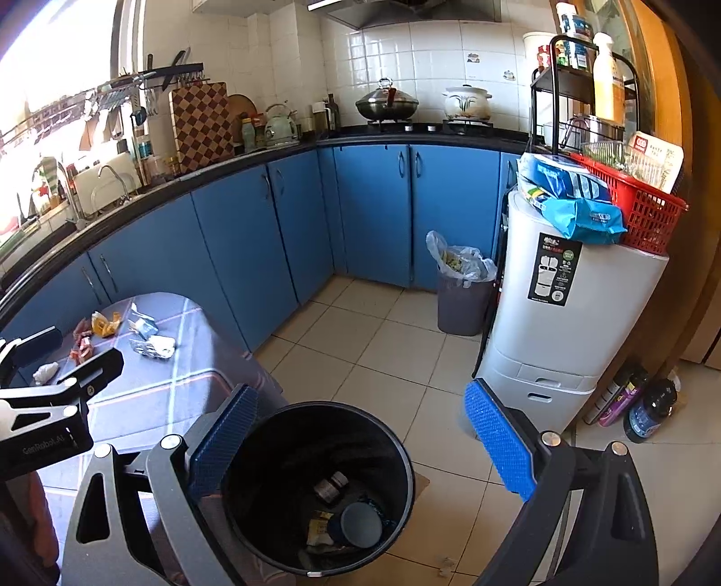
Operator: Need depth of the point at column 311, row 299 from the camera.
Robot: 146.4cm
Operator: how far away is the point at column 276, row 295 from the camera in this shot
Robot: 119.1cm
Operator: Measured from the camera, is the point at column 367, row 257 farther than the point at column 403, row 162? (Y/N)
Robot: Y
Operator: Estimate the camera's range to the point at column 271, row 286.
Robot: 114.9cm
